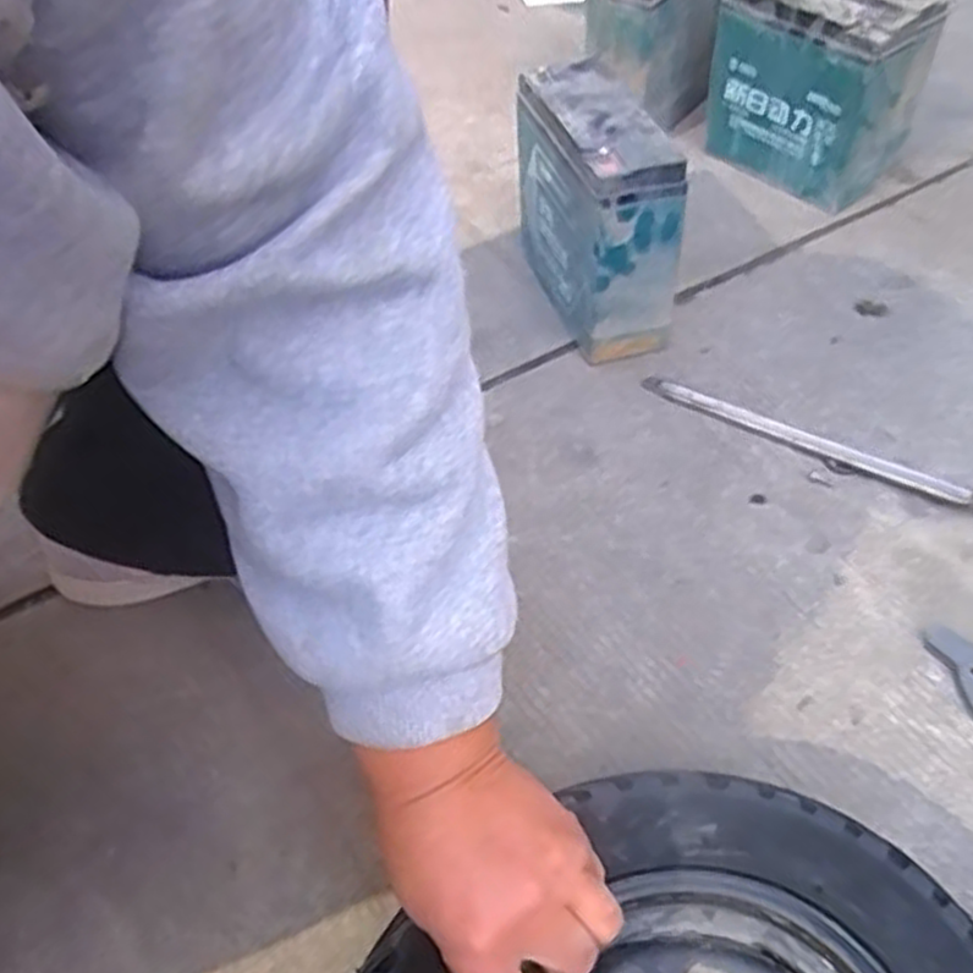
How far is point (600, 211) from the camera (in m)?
0.708
